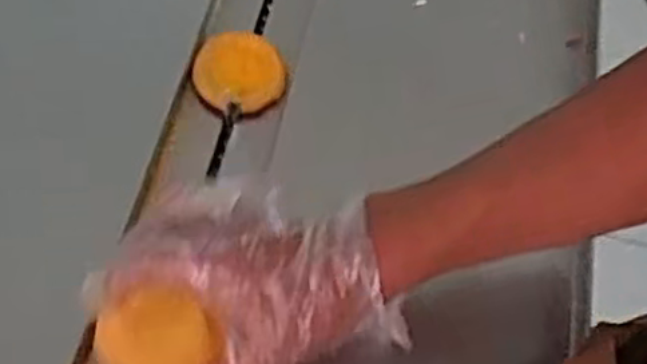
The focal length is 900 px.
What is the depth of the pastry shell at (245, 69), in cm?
67.9
